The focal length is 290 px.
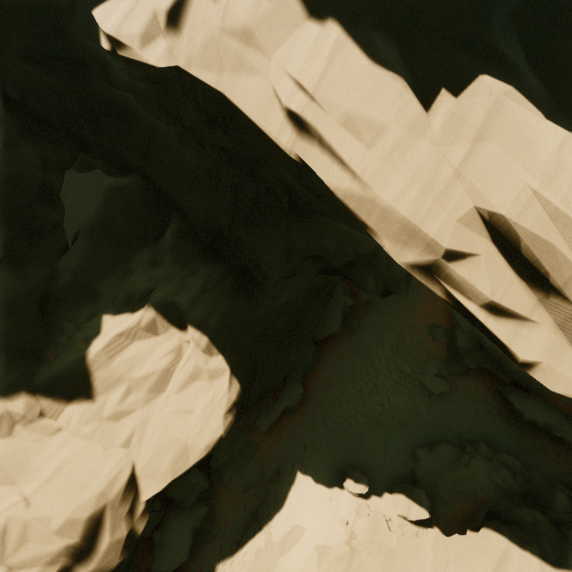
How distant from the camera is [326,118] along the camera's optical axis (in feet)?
18.5

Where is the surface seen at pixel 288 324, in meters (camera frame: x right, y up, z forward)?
(0.11, -1.91, 14.05)

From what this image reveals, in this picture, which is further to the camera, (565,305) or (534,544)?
(534,544)

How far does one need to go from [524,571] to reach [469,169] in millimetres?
12351

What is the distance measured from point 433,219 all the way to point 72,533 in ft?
42.1

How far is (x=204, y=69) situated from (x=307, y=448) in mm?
16696

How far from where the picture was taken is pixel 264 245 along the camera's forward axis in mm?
10836

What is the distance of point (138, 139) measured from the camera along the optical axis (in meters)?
11.2

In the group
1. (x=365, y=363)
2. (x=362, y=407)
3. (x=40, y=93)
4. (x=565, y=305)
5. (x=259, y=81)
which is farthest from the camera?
(x=365, y=363)

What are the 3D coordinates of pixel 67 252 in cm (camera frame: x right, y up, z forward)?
(-836, 128, 1094)

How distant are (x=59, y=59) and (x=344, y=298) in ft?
56.6

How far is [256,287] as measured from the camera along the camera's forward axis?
13266 millimetres

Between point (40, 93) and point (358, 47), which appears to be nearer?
point (358, 47)

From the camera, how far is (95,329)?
410 inches

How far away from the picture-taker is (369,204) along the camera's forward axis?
18.6 ft

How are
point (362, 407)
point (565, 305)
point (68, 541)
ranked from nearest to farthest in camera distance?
1. point (565, 305)
2. point (68, 541)
3. point (362, 407)

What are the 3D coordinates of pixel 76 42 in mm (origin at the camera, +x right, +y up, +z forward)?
(-5891, 6846, 8039)

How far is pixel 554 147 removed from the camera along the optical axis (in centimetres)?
480

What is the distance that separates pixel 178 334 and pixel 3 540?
690 cm

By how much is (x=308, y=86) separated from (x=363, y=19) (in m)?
1.66

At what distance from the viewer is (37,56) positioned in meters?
8.23

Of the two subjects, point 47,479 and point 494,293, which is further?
point 47,479

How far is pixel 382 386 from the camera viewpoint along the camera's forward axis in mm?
18109
